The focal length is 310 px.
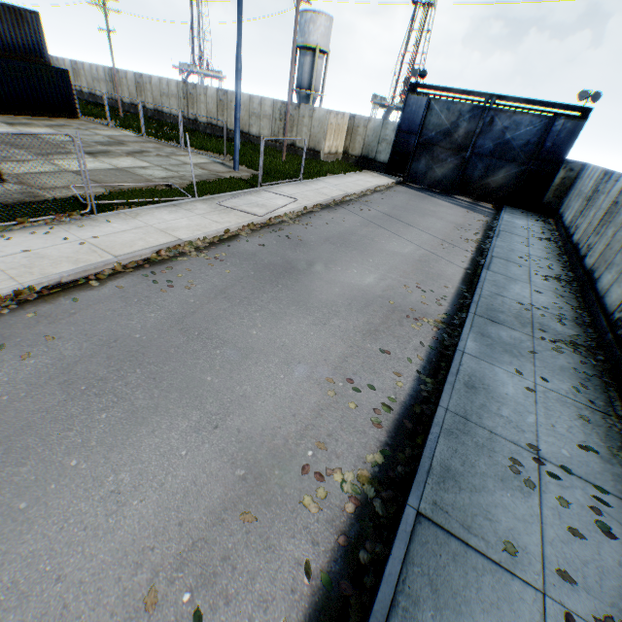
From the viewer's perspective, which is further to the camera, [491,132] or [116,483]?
[491,132]

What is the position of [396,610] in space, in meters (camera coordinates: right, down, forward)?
(0.79, 2.80, 2.90)

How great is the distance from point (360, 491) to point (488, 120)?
2519 cm

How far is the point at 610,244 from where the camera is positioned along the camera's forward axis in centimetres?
970

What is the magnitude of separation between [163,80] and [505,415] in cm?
3735

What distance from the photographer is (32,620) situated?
2.63m

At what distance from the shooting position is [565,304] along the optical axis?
9336 mm

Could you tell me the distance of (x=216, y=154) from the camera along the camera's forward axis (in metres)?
21.8

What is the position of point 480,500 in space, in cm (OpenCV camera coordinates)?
(213, 238, 391)

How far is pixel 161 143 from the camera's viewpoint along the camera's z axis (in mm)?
20875

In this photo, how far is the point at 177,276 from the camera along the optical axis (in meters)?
7.56

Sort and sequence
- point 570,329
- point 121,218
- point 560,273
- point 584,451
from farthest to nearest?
point 560,273
point 121,218
point 570,329
point 584,451

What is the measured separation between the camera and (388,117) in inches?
2913

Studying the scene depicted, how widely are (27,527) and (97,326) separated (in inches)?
132

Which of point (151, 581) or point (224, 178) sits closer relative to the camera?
point (151, 581)

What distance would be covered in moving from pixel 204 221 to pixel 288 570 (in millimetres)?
9687

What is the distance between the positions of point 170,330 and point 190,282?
1875mm

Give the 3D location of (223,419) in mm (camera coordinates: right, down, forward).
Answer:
(-1276, 1572, 4512)

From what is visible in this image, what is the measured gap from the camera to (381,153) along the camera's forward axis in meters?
24.9

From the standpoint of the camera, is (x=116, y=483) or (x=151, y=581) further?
(x=116, y=483)

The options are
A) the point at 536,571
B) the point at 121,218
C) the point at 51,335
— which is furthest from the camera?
the point at 121,218

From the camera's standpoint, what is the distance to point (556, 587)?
3262mm

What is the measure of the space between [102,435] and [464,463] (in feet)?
15.9
